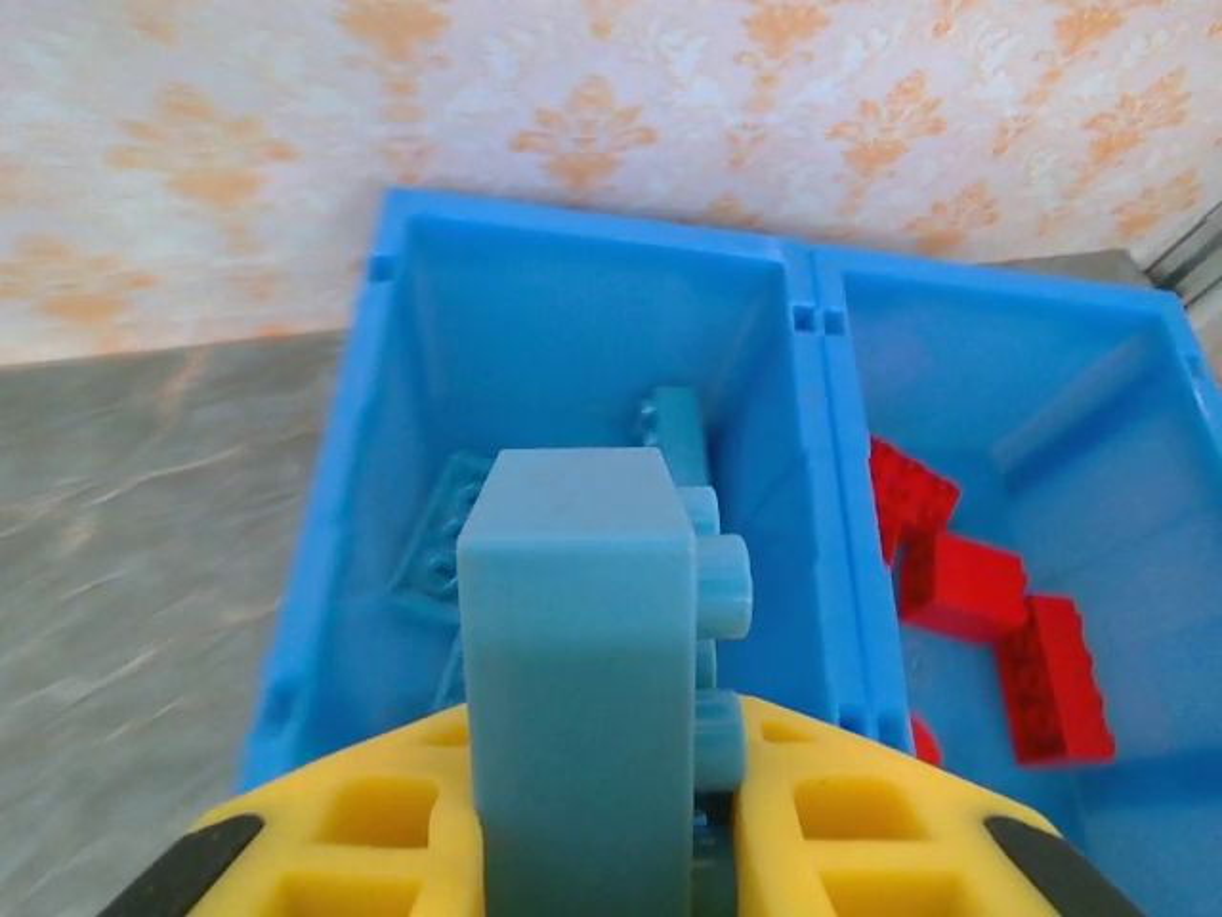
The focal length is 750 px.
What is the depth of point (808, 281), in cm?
26.4
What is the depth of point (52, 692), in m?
0.266
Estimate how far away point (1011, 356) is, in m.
0.310
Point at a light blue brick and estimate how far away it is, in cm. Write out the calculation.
Position in the image: (573, 650)
Endpoints: (464, 682), (695, 682)
Span in pixels = 695 - 464 = 231 px
Actual span: about 1.9 cm
Depth = focal length * actual span / span in pixels = 750 * 1.9 / 231 = 6.2 cm
